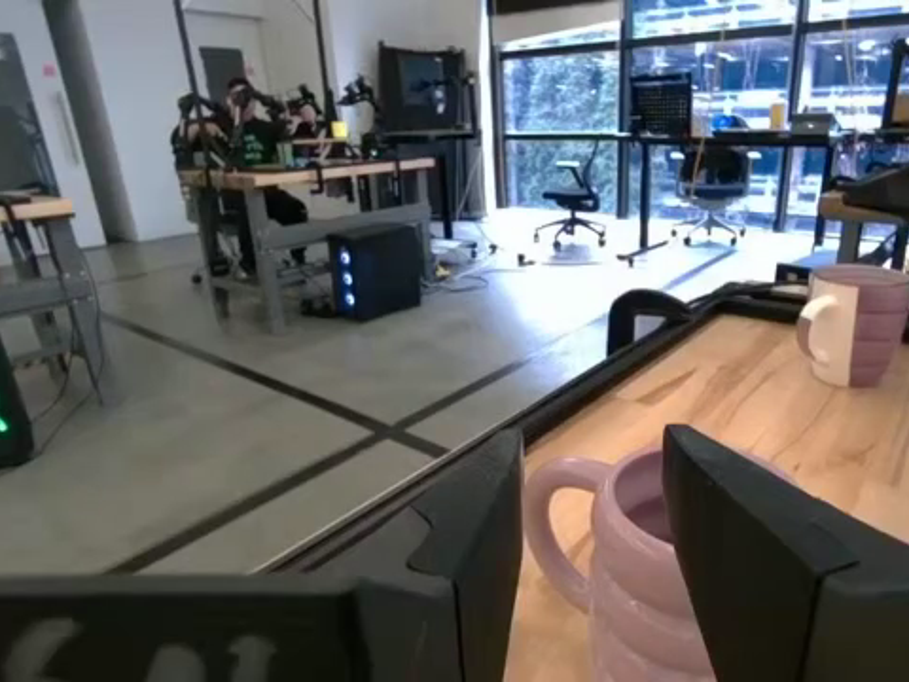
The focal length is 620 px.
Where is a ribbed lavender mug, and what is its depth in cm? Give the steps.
Location: (860, 294)
Endpoints: (836, 383), (866, 265)
Size in the image = √((866 - 836)² + (383 - 265)²) = 122 px
Actual size ≈ 11.6 cm
Depth = focal length × actual size / size in the image = 620 × 11.6 / 122 = 59.0 cm
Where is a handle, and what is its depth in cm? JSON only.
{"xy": [570, 472], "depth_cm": 28.0}
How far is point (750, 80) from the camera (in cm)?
423.6
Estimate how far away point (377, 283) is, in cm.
324.4
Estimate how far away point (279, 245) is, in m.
2.977
